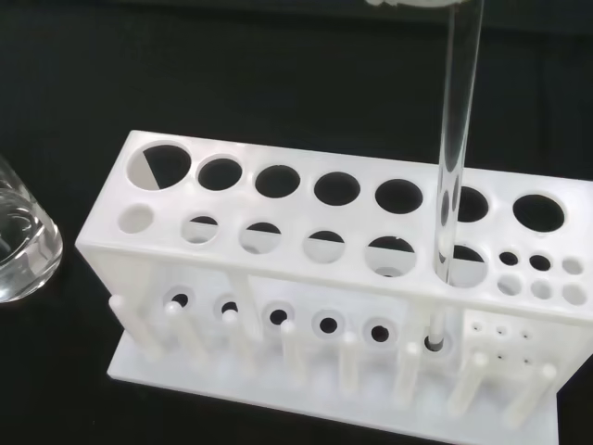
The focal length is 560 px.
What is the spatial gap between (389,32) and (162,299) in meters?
0.29

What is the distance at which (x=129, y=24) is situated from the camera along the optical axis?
0.49 metres

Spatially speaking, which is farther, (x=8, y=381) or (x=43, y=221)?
(x=43, y=221)

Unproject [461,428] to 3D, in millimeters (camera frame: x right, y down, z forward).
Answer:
(80, 101, 280)

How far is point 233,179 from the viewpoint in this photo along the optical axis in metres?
0.29

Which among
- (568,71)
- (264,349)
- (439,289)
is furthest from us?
(568,71)

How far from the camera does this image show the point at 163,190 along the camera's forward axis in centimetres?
27.0

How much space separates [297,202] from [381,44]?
0.24m

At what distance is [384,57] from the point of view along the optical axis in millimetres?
444

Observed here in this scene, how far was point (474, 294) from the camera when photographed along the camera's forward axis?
0.747 feet

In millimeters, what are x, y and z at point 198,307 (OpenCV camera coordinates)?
(-58, 49, 327)

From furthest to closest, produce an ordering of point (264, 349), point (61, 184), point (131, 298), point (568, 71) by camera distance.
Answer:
1. point (568, 71)
2. point (61, 184)
3. point (264, 349)
4. point (131, 298)

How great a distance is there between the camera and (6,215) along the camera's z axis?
0.33 m

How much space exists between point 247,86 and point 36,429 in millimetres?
272

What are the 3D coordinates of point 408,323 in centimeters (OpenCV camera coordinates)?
(4.9, 4.5, 25.5)

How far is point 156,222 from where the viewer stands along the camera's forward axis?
0.26 metres

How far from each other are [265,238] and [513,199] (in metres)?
0.12

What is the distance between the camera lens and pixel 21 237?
330 mm

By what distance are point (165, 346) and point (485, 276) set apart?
172 millimetres

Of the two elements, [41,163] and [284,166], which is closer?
[284,166]

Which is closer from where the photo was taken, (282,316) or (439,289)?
(439,289)

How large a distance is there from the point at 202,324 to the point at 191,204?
3.42 inches

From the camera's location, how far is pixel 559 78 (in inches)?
16.43
